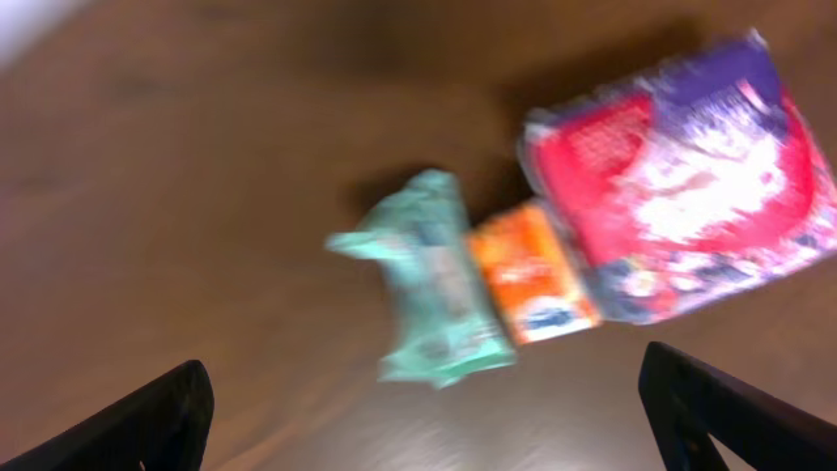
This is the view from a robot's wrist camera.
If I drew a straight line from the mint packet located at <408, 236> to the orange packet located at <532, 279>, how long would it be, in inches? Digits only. 3.0
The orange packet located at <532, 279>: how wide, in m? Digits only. 0.049
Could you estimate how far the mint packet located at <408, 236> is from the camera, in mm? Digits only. 251
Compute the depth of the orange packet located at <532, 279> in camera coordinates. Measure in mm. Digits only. 246
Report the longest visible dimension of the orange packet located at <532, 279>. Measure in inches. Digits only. 3.1
